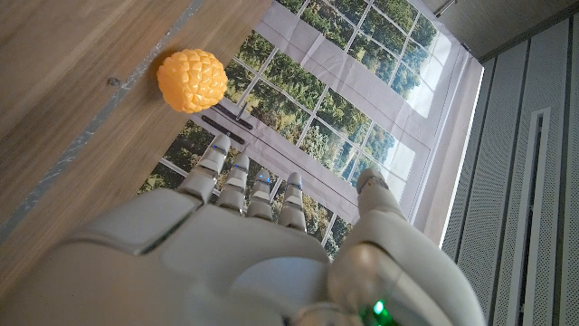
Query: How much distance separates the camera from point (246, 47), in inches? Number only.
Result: 23.7
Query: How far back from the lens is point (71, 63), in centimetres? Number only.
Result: 18.2
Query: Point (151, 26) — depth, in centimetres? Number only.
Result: 24.4
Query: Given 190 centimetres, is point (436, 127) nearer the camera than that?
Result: Yes.
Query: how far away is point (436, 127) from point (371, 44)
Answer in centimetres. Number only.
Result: 38.4
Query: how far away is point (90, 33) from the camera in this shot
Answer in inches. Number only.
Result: 7.2
